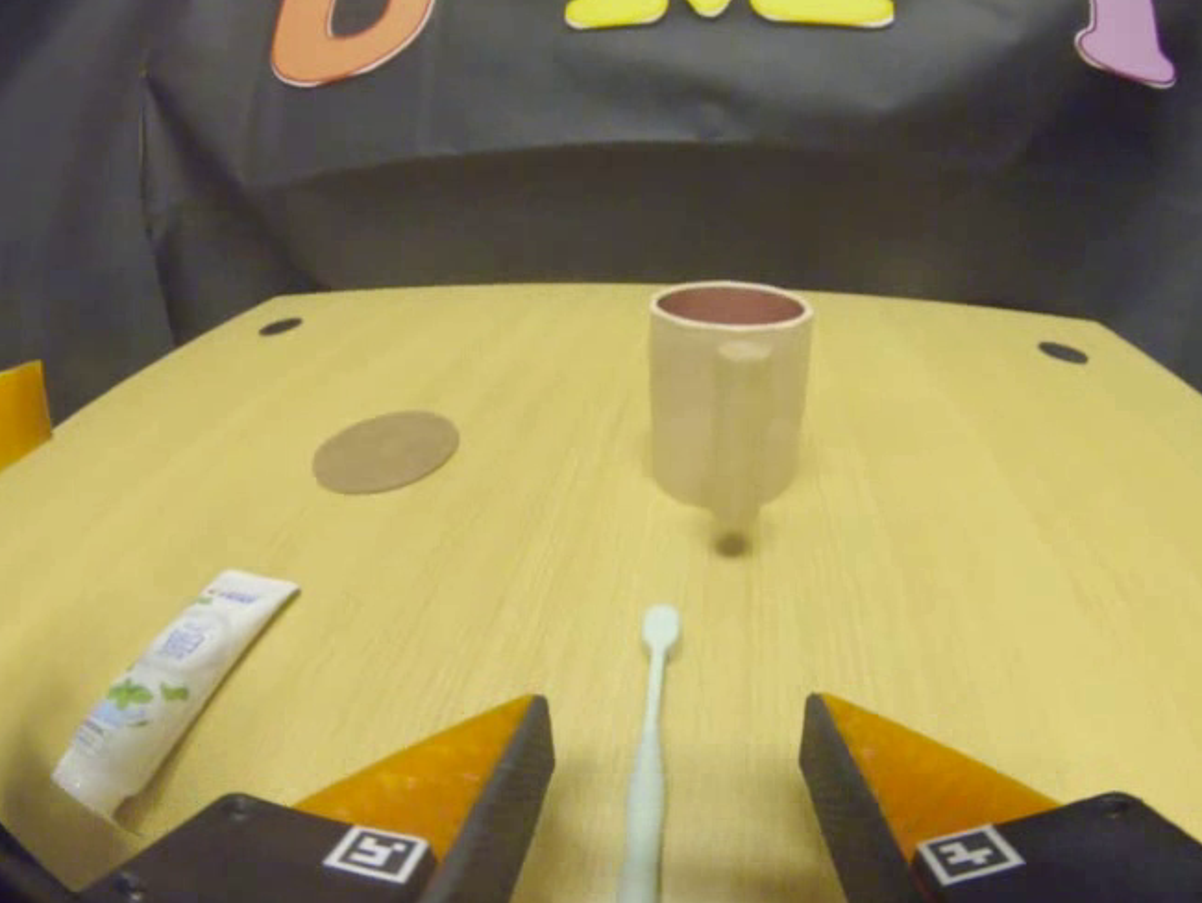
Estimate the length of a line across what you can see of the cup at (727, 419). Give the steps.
Real size ≈ 7.3 cm
Edge pixels: (650, 419), (801, 419)
Apparent size = 801 − 650 = 151 px
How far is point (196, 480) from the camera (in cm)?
30.7
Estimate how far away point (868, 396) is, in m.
0.399
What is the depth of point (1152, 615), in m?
0.207
